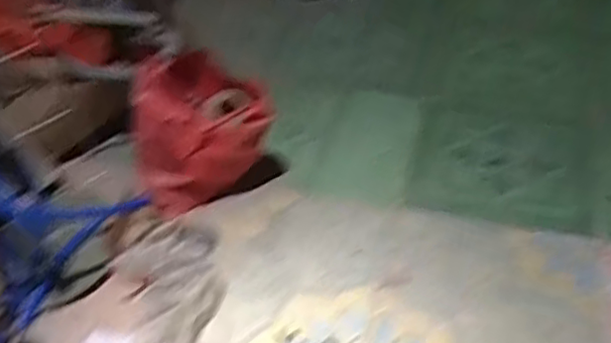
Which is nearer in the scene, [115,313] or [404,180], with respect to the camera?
[115,313]

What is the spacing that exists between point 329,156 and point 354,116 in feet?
0.346

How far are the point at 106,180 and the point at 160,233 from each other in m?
0.273

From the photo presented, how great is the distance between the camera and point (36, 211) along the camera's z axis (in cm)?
116.0

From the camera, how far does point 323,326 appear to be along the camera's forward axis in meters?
1.163

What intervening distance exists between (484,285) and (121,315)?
0.642 m

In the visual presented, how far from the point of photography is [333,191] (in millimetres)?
1493

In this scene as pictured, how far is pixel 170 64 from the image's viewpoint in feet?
3.916

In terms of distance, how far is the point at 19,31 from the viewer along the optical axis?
1344mm

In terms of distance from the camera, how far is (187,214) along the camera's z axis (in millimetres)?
1380

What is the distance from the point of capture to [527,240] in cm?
119.5

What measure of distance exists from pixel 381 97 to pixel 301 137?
0.203 metres

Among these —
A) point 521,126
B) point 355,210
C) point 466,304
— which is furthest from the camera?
point 521,126

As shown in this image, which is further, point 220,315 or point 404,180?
point 404,180

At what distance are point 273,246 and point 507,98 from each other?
648 millimetres

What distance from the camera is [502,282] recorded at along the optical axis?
114.7 centimetres

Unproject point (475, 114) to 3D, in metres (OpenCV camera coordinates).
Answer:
(0.384, -0.129, 1.474)

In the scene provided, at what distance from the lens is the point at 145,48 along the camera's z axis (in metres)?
1.407

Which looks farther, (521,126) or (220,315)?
(521,126)

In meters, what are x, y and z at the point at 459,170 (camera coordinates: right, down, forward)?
(0.336, -0.003, 1.419)

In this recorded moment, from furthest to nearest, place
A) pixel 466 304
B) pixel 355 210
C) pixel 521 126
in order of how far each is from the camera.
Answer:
pixel 521 126, pixel 355 210, pixel 466 304

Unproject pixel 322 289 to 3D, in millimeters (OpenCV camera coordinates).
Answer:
(32, 221, 1216)

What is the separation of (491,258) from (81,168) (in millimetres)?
875
